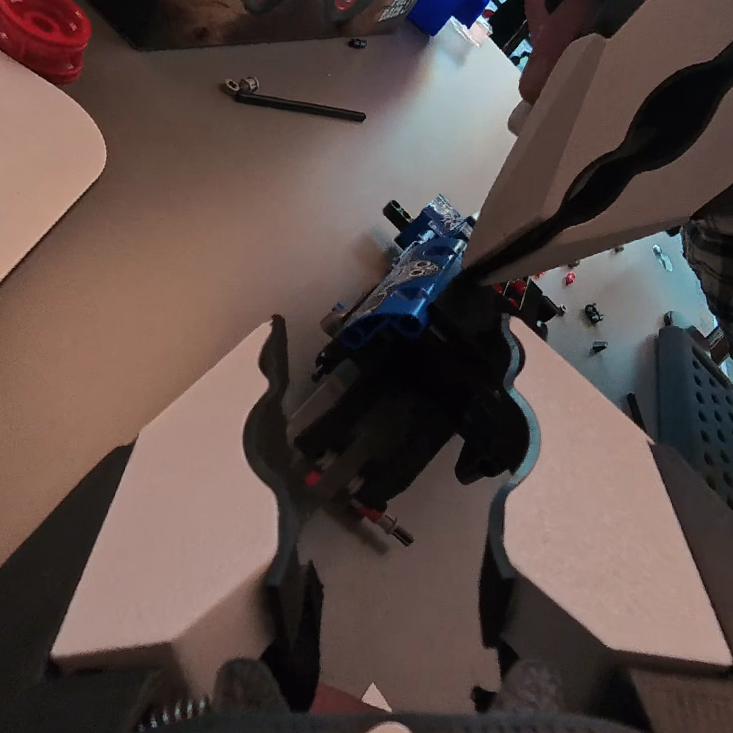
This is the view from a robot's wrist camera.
The camera is separated from pixel (710,176) by 15.1cm.
Pixel (433,584) lies at a distance from pixel (339,617) of about 4.6cm.
Weighing pixel (433,584) against pixel (612,678) for camera distance, the nearer is pixel (612,678).
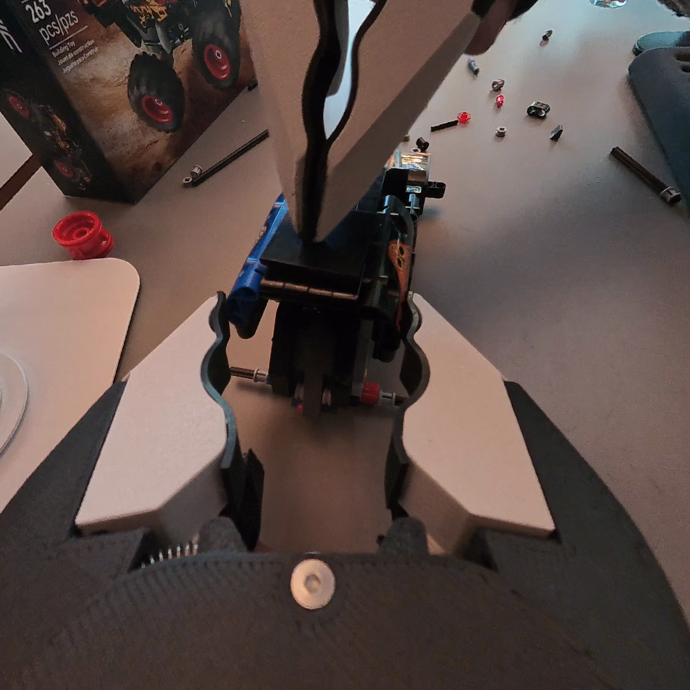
The camera is separated from the bench near (537,322) by 21.1cm.
Pixel (151,157) lies at a distance from the bench near (537,322) of about 29.6cm.
Weighing pixel (185,67) against pixel (482,308) for camera distance, the nearer is pixel (482,308).
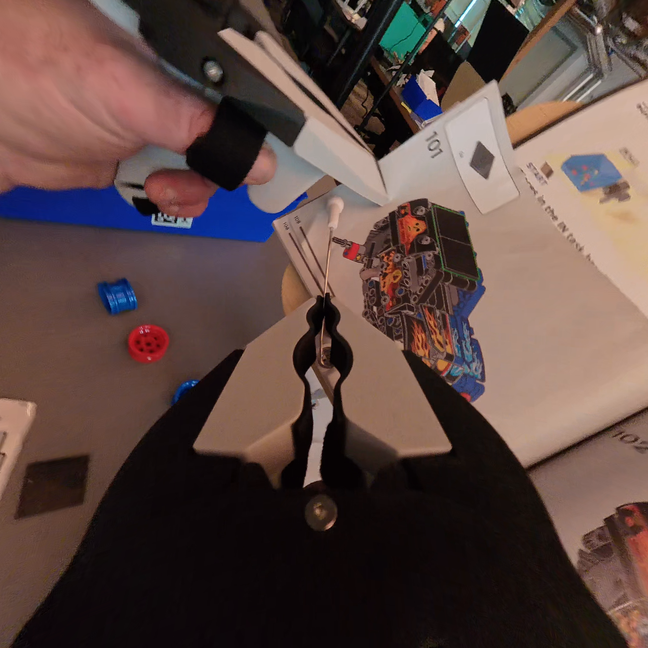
The camera is separated from pixel (614,562) by 9.7cm.
Pixel (614,562) lies at a distance from pixel (398,316) of about 12.0cm.
Weighing pixel (403,200) against pixel (236,456) for camera distance, the nearer is pixel (236,456).
